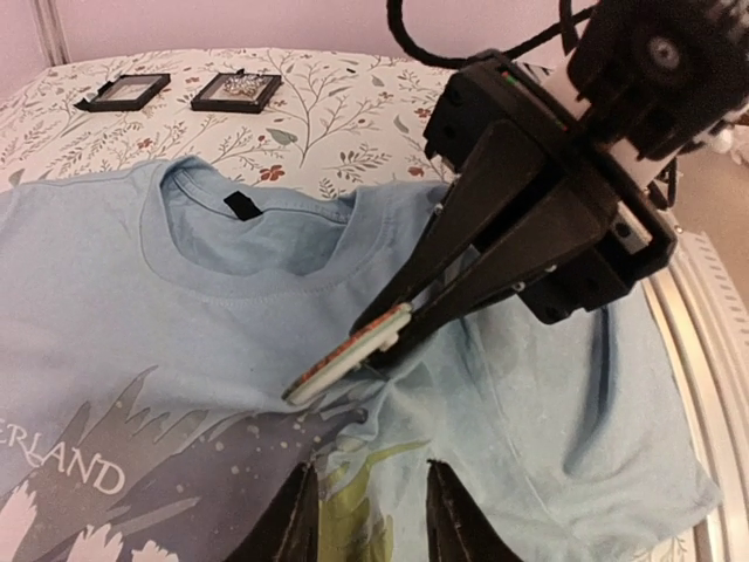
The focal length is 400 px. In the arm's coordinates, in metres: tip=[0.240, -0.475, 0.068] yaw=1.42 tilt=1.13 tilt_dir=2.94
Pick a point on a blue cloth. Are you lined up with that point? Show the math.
Blue cloth: pixel (162, 319)
Going straight down, the gripper lands at: (362, 495)
Error right in the picture ≈ -0.102 m
Error up in the picture ≈ 0.082 m
Picture right, in the arm's axes = (cos(yaw), sin(yaw)) = (cos(1.42), sin(1.42)) = (0.150, 0.989)
Picture up, in the arm's axes = (-sin(yaw), cos(yaw)) = (-0.989, 0.150)
Move = error right * picture right + error up * picture up = -0.102 * (0.150, 0.989) + 0.082 * (-0.989, 0.150) = (-0.096, -0.089) m
Target = tip + move = (0.240, -0.475) + (-0.096, -0.089) = (0.144, -0.564) m
Length of the move = sqrt((-0.096)^2 + (-0.089)^2) = 0.131 m
Lined up (within 0.02 m)? 0.131 >= 0.02, so no
